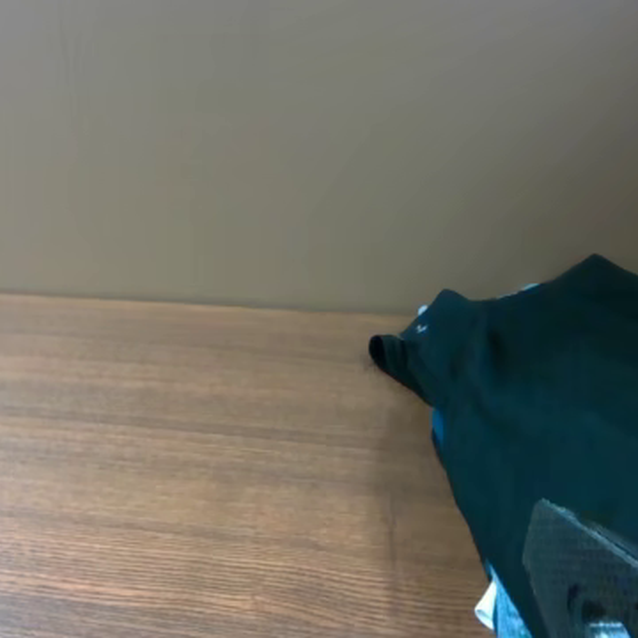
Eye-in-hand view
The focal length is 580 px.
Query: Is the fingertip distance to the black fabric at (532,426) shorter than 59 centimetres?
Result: yes
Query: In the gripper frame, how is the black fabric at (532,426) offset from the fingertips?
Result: right by 17.1 centimetres / down by 14.5 centimetres / forward by 23.5 centimetres
